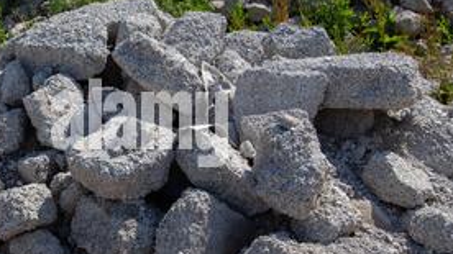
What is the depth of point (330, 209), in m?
4.676
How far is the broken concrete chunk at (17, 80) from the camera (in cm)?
535.2
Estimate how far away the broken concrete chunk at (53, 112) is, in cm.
514.8
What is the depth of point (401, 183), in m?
4.965
